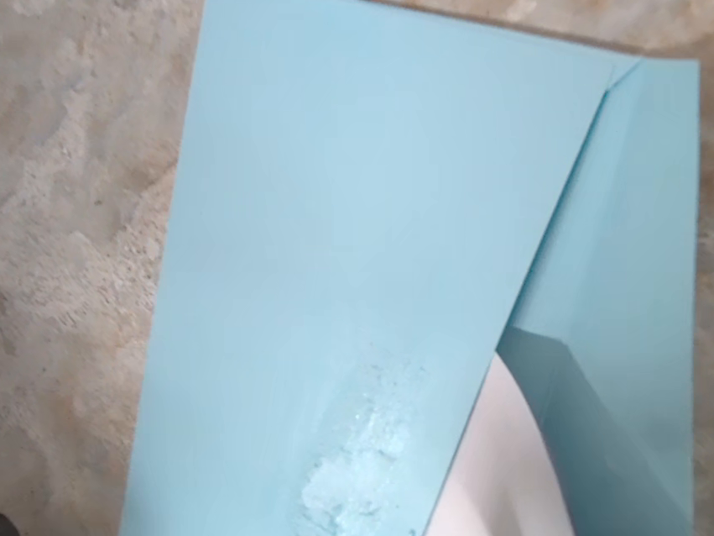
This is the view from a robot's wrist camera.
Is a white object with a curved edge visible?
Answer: Yes, a white object with a curved edge is visible.
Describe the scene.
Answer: A large light blue, flat-sided item that looks like an envelope or folded card fills most of the view, with a rough, scuffed patch near the bottom. A smooth white object with a curved edge shows beside its slanted edge. Behind it is a mottled beige and grey surface.
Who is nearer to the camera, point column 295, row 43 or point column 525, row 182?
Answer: point column 525, row 182
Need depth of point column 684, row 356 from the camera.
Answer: 0.097 metres
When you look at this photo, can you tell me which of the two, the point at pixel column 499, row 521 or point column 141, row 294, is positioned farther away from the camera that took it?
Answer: point column 141, row 294
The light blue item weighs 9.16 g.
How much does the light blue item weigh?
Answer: 9.16 g
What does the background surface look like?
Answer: It has a rough, mottled stone-like look in beige and grey.
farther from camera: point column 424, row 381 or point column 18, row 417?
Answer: point column 18, row 417
